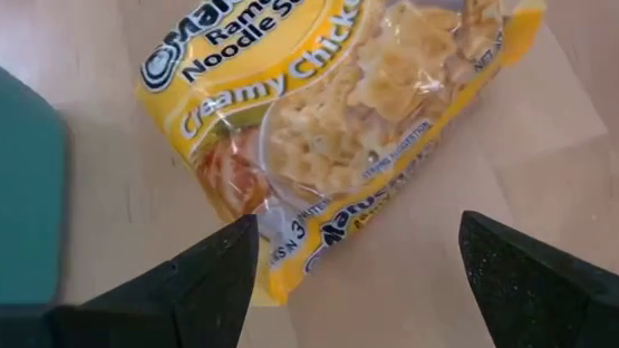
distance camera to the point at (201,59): 13cm.
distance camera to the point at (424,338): 13cm.
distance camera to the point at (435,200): 14cm.
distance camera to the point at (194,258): 8cm.
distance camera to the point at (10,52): 20cm.
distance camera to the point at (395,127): 11cm.
